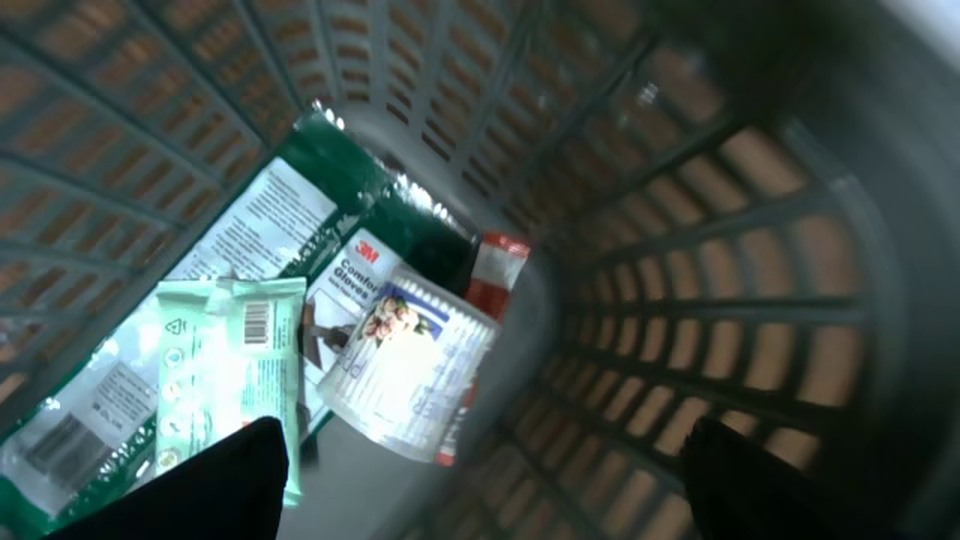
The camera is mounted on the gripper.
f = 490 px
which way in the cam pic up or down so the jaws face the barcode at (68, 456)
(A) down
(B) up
A
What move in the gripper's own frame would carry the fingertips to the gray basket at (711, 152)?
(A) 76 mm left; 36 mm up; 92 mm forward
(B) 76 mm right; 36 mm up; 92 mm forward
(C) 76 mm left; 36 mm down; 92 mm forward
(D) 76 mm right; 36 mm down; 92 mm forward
B
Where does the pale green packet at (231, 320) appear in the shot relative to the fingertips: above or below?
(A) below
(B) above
B
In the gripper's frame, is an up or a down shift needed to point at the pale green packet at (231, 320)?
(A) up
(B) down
B
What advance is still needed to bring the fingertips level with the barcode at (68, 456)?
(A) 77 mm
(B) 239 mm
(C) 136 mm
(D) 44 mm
C
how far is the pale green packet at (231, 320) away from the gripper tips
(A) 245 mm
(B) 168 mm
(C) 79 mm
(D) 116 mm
A
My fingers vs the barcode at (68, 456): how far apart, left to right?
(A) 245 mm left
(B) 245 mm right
A
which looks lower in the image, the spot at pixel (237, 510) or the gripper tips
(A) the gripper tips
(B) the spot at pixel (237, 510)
B
